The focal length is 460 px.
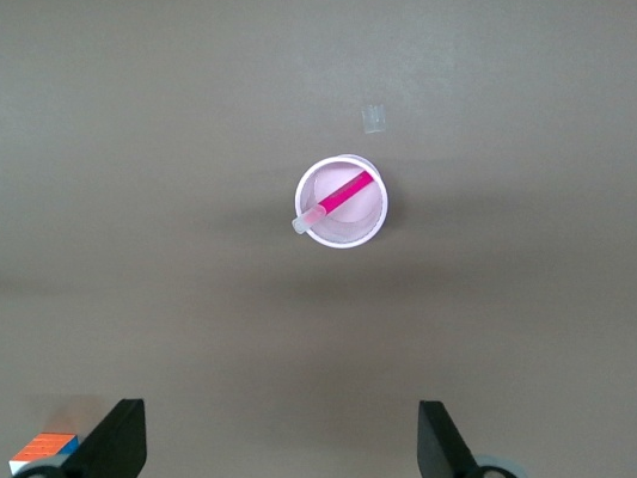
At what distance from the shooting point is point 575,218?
0.52 meters

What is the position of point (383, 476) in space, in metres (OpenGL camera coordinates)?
(0.087, -0.322, -0.629)

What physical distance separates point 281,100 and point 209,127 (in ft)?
0.30

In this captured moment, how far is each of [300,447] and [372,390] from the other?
0.14 m

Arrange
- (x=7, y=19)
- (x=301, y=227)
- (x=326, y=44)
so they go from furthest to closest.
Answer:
(x=7, y=19) → (x=326, y=44) → (x=301, y=227)

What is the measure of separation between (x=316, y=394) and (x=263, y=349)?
3.63 inches

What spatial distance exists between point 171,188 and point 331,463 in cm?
42.6

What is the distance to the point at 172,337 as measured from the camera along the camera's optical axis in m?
0.62

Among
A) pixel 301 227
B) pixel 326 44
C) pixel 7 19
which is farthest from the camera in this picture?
pixel 7 19

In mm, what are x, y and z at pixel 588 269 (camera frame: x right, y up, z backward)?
(308, -35, -529)

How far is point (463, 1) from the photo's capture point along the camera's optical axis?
0.48 metres

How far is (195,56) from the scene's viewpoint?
0.53 m

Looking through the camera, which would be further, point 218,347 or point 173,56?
point 218,347

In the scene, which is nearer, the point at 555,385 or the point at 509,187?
the point at 509,187

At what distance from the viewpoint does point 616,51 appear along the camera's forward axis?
0.47 metres

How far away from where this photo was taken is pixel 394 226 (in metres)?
0.55

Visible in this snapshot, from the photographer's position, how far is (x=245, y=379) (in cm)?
62.1

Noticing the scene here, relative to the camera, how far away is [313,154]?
539 mm

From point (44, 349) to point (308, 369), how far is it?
15.03 inches

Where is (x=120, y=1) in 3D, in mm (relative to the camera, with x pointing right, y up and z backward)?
(-229, 274, -526)

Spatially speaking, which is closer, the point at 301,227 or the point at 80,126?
the point at 301,227

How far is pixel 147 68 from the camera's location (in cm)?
54.0

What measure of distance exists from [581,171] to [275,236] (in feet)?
1.16
